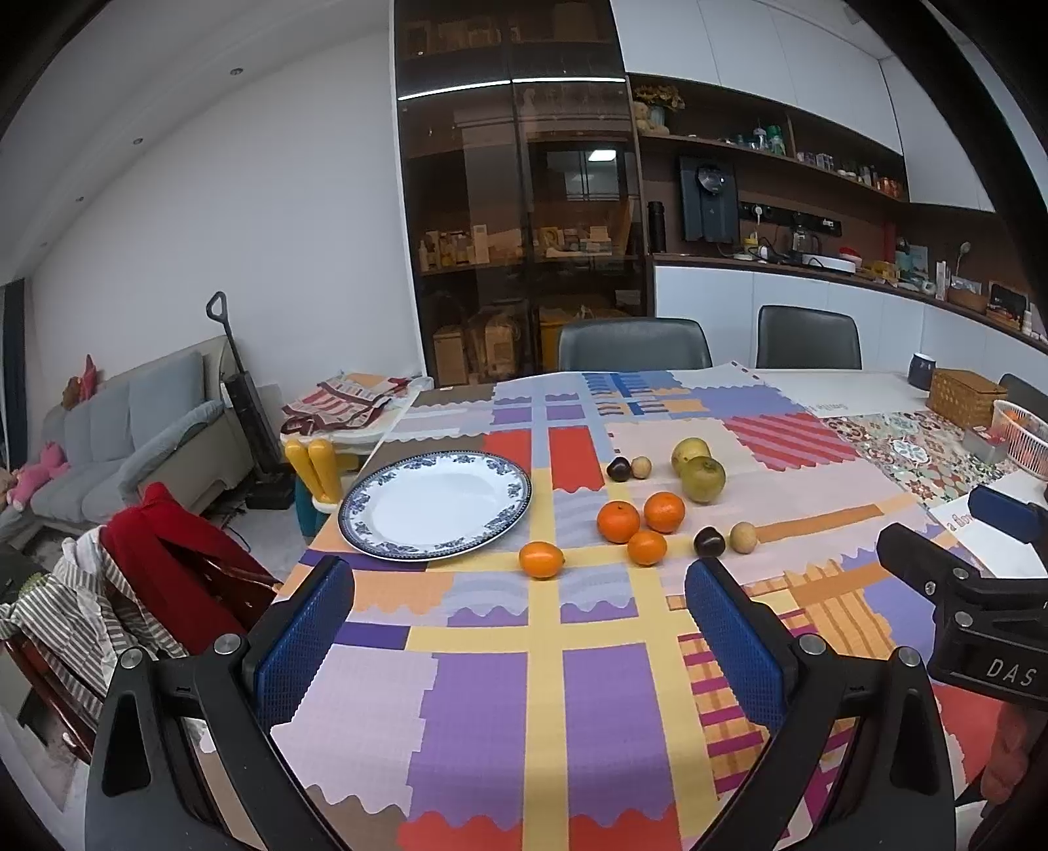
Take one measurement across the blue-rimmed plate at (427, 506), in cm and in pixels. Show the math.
True size ~ 21.6 cm
Edges: (339, 524), (531, 486)
Apparent size = sqrt((531 - 339)**2 + (524 - 486)**2) = 196 px
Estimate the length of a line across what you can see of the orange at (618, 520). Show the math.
True size ~ 3.9 cm
Edges: (603, 536), (633, 506)
Apparent size = sqrt((633 - 603)**2 + (536 - 506)**2) = 42 px
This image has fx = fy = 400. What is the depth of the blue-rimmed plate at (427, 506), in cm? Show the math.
Depth = focal length * true size / apparent size = 400 * 21.6 / 196 = 44.1 cm
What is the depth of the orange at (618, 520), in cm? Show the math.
Depth = focal length * true size / apparent size = 400 * 3.9 / 42 = 37.1 cm
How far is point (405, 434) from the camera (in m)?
0.644
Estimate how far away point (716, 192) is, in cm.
131.4
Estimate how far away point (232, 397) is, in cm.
159.1
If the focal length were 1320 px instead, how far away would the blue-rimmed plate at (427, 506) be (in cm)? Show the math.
Depth = focal length * true size / apparent size = 1320 * 21.6 / 196 = 145.5 cm
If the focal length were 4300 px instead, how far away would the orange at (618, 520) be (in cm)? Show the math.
Depth = focal length * true size / apparent size = 4300 * 3.9 / 42 = 399.3 cm
